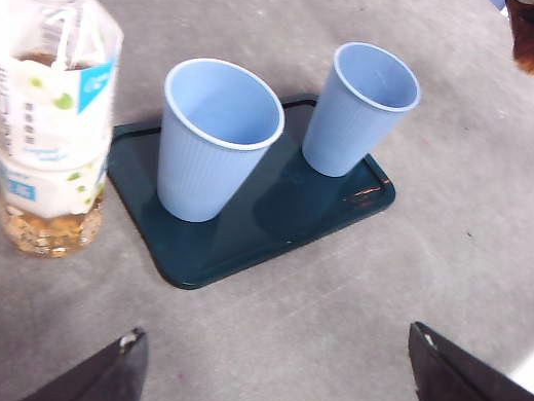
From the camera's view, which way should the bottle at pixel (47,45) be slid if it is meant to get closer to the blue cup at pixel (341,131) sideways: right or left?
Right.
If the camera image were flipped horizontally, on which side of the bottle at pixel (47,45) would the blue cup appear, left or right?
Left.
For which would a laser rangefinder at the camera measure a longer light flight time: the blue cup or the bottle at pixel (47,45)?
The blue cup.
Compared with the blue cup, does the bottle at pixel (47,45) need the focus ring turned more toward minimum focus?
Yes.
